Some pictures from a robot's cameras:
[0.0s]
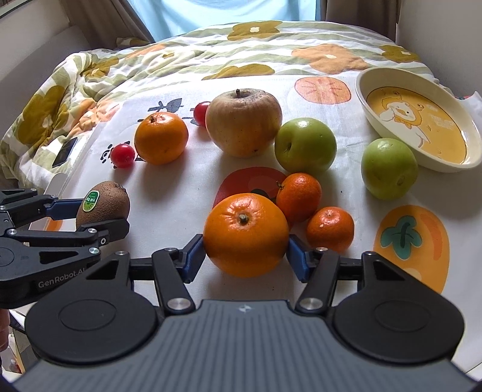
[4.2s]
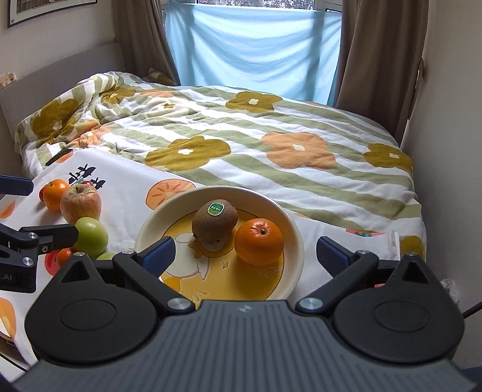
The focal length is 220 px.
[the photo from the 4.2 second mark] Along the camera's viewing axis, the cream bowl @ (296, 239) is 25.7cm out.
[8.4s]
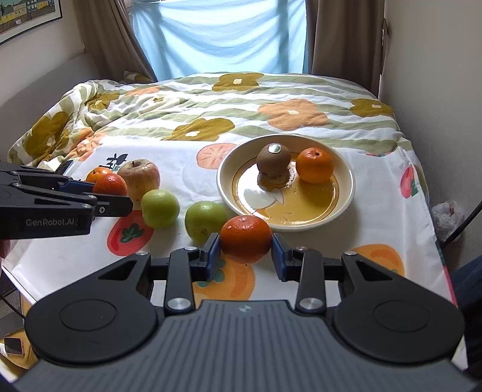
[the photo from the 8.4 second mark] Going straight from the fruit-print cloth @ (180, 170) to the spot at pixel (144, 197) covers 11.9cm.
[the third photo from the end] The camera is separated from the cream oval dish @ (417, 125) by 21.6cm.
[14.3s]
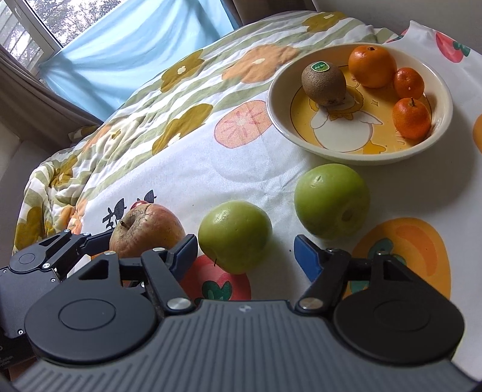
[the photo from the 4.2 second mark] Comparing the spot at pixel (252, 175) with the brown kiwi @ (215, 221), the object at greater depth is the spot at pixel (252, 175).
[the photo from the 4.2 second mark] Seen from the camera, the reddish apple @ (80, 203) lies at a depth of 25.7cm.
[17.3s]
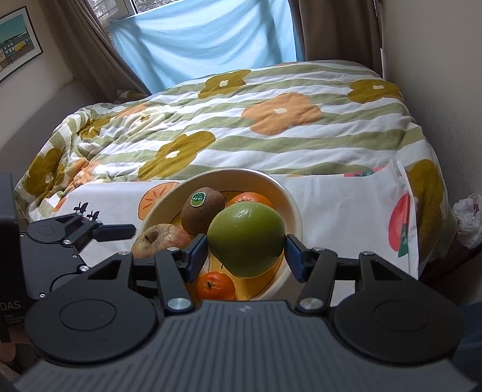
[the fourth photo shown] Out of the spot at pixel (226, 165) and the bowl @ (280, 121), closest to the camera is the bowl @ (280, 121).
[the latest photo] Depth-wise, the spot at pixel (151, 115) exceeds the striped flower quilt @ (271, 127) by 34.2cm.
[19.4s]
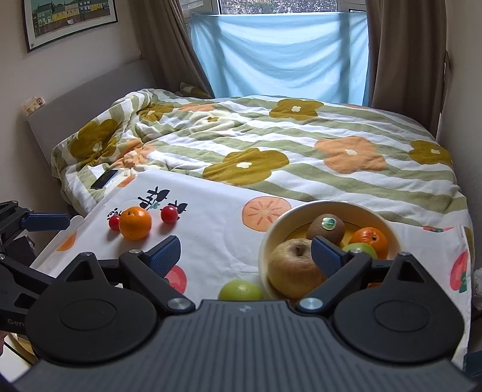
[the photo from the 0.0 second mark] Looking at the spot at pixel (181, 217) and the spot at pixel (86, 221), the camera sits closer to the spot at pixel (86, 221).
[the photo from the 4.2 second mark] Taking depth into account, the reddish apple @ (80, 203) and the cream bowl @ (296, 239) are 29.8cm apart.
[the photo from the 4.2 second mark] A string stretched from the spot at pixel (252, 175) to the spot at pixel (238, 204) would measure 36.5cm.
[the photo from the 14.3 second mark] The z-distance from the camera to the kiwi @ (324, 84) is 19.9cm.
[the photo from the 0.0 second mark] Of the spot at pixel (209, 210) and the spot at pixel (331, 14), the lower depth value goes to the spot at pixel (209, 210).
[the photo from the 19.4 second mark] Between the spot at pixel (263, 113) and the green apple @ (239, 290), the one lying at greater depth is the spot at pixel (263, 113).
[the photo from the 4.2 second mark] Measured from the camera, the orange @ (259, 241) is 23.8cm away.
